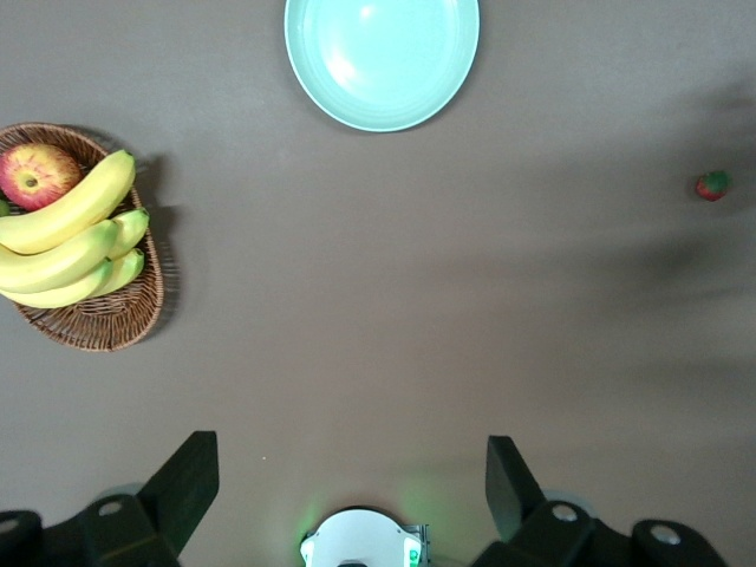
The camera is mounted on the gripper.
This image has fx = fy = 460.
Straight-line range from the fingertips to the plate located at (x=382, y=64): 0.45 m.
